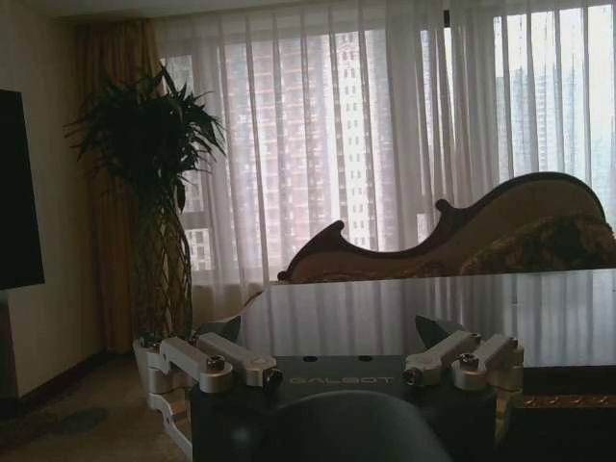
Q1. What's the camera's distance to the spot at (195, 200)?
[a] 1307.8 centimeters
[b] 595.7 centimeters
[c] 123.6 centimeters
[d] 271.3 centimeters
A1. d

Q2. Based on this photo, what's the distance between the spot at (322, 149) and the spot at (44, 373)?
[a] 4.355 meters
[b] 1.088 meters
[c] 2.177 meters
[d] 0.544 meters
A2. c

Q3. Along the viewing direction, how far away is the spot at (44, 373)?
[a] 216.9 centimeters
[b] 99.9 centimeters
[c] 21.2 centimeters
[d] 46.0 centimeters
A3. a

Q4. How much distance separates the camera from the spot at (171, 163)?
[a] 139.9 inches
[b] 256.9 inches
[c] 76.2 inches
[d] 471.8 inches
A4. c

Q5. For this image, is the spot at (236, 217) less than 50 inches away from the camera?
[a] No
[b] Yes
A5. a

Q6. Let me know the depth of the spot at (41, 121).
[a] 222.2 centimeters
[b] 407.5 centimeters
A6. a

